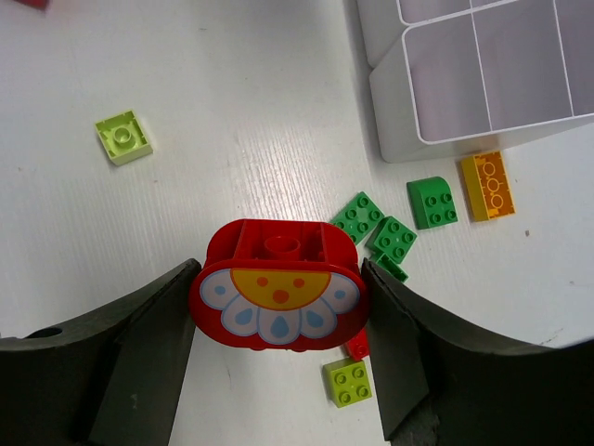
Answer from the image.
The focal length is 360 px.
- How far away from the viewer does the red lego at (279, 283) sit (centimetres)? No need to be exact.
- Roughly 12 cm from the viewpoint.
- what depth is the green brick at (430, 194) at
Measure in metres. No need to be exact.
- Maybe 0.34 m.
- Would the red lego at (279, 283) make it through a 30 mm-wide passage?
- Nope
